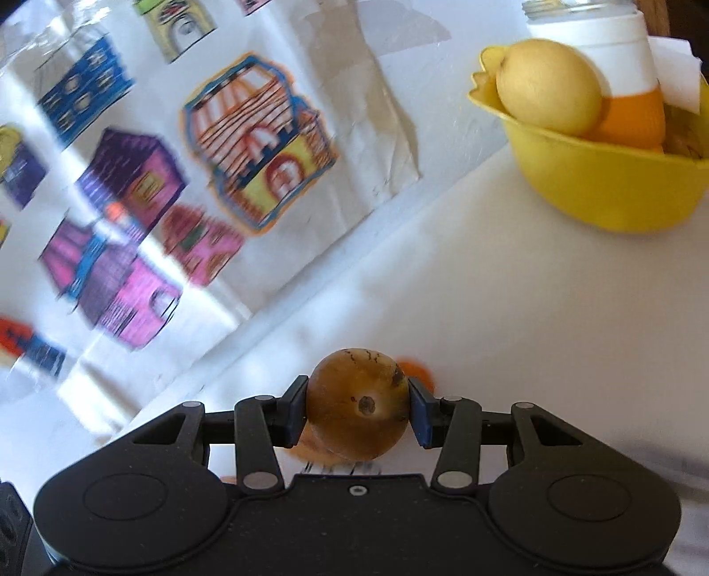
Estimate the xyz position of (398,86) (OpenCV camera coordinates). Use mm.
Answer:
(30, -163, 208)

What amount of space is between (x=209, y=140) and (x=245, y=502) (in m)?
0.19

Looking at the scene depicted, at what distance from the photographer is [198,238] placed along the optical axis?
0.633ft

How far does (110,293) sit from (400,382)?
198 mm

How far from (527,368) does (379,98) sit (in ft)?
0.68

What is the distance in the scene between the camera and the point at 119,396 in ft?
0.71

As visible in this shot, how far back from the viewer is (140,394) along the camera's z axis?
0.745 feet

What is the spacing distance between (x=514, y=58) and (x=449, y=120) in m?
0.13

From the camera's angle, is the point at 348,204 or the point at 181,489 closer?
the point at 181,489

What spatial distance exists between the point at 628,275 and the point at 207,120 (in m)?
0.29

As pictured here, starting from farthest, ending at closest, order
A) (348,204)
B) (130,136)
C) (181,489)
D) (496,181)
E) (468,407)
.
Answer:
(496,181), (348,204), (130,136), (468,407), (181,489)

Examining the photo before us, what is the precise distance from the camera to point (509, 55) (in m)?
0.13

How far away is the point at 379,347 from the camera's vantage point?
0.23 m

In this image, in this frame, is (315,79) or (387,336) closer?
(315,79)

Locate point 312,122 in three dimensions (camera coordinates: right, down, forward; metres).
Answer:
(-0.029, -0.118, 0.190)

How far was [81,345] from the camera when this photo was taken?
188 millimetres

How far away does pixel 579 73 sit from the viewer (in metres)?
0.11

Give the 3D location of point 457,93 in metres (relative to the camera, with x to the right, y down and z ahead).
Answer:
(0.085, -0.178, 0.229)

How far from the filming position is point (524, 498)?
47mm

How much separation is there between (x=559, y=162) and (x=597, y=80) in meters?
0.06

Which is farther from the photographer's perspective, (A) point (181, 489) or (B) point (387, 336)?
(B) point (387, 336)

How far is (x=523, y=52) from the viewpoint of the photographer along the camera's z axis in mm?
117

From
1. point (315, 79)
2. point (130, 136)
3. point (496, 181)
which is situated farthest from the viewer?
point (496, 181)
